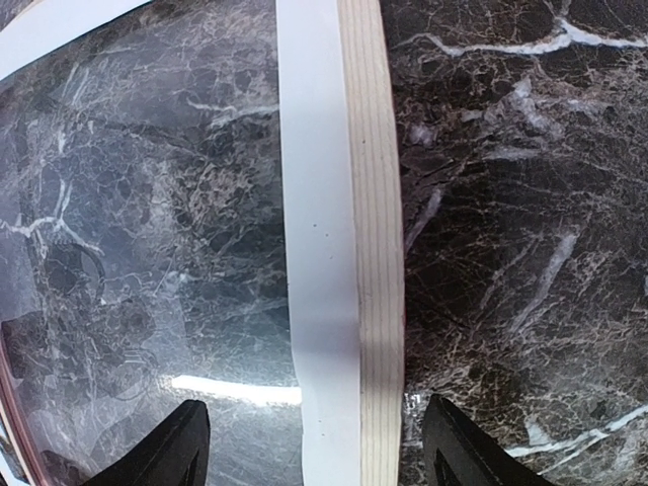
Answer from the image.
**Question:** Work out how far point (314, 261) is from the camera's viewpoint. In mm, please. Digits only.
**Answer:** 126

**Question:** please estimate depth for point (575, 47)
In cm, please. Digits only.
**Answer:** 9.3

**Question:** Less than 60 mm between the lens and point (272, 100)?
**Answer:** No.

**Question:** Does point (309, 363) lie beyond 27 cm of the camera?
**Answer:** No.

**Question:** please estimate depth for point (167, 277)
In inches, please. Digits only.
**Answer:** 5.7

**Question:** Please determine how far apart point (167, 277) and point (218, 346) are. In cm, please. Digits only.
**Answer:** 3.8

